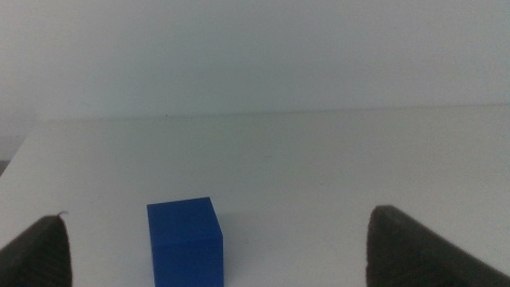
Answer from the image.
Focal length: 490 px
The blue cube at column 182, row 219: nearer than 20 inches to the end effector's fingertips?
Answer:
yep
